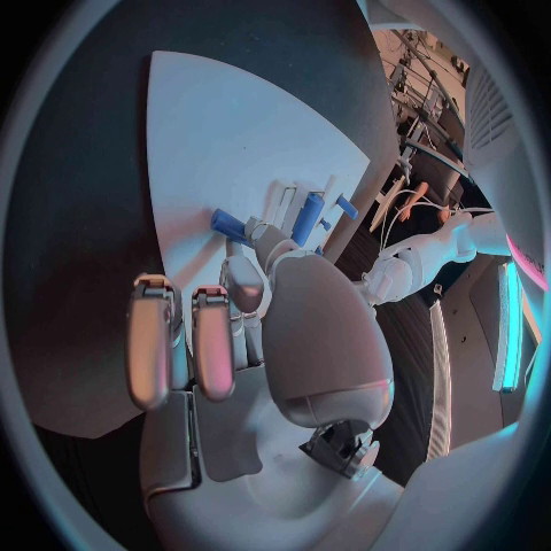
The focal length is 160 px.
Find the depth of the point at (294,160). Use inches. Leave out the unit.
5.5

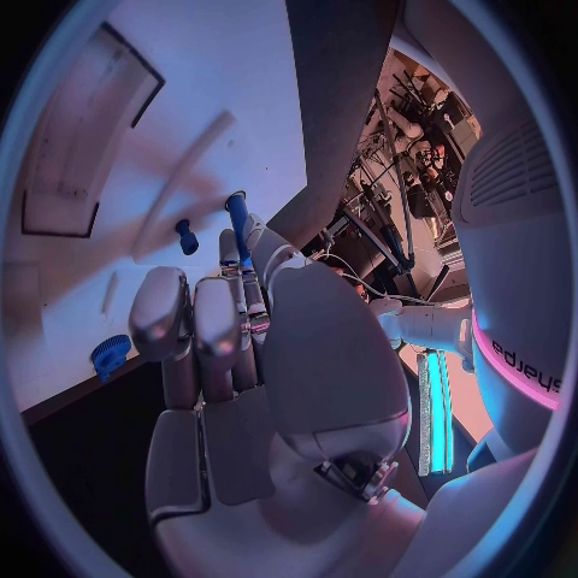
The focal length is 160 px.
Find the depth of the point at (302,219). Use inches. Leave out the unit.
14.2

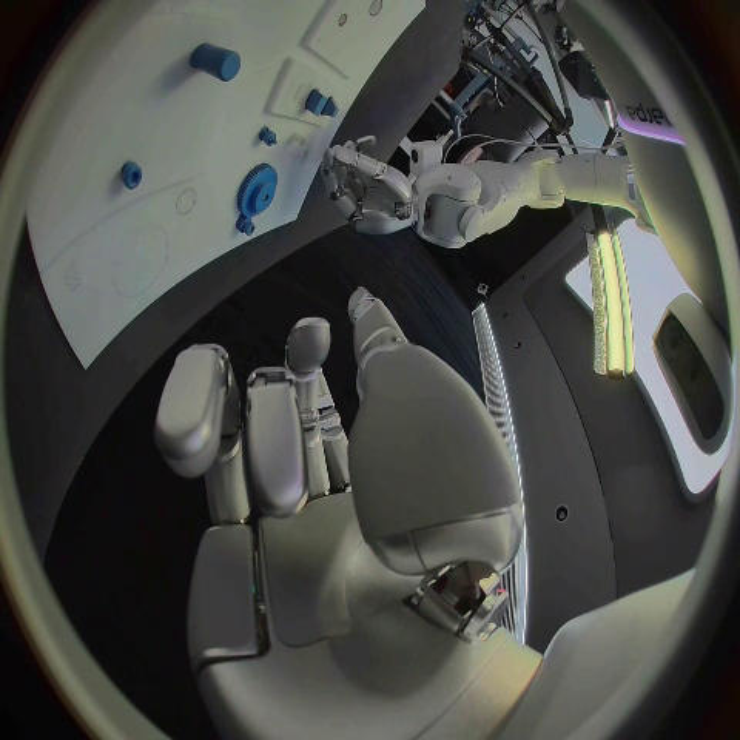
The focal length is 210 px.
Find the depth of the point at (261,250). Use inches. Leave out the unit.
13.7

